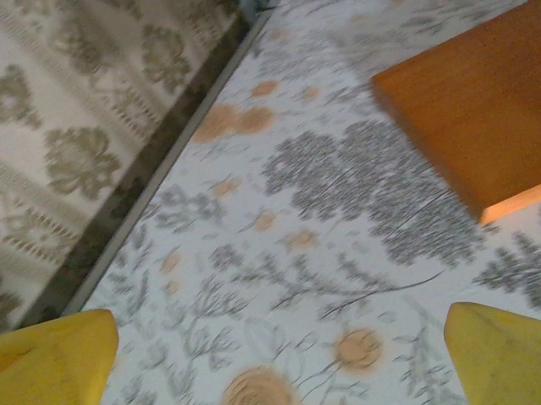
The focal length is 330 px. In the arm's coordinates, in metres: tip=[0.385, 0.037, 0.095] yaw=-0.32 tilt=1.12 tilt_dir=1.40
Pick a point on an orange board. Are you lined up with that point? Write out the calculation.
Orange board: pixel (465, 101)
Spot straight below the gripper: (328, 371)
Error right in the image ≈ 0.098 m
Error up in the image ≈ 0.129 m
Image right, in the arm's axes = (cos(yaw), sin(yaw)) = (cos(-0.32), sin(-0.32)) = (0.949, -0.315)
Image up, in the arm's axes = (-sin(yaw), cos(yaw)) = (0.315, 0.949)
Move = error right · image right + error up · image up = 0.098 · (0.949, -0.315) + 0.129 · (0.315, 0.949) = (0.134, 0.092) m
New position = tip + move = (0.385, 0.037) + (0.134, 0.092) = (0.519, 0.129) m
Distance to move = √(0.134² + 0.092²) = 0.163 m
Lined up (within 0.02 m)? 0.163 ≥ 0.02, so no
